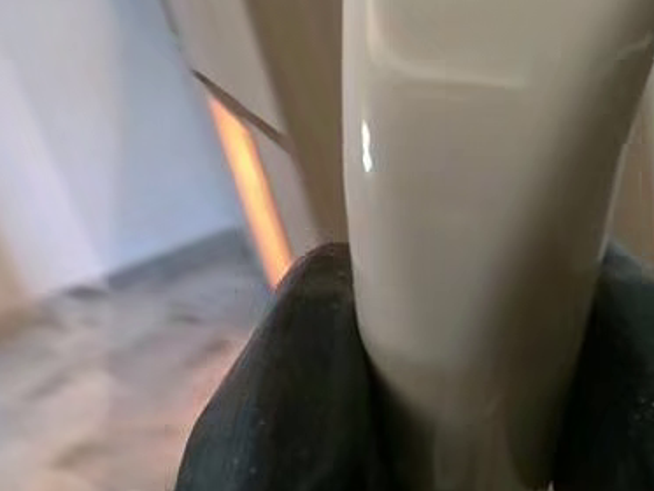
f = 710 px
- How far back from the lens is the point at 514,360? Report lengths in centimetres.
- Looks like 6.1cm.
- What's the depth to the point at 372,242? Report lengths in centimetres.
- Roughly 6.0cm.
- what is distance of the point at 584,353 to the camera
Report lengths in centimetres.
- Looks like 6.4cm.
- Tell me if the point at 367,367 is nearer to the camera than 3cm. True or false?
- false
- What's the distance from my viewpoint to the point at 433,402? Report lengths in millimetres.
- The point at 433,402 sits about 65mm away.
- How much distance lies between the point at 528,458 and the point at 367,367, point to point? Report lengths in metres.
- They're about 0.019m apart.
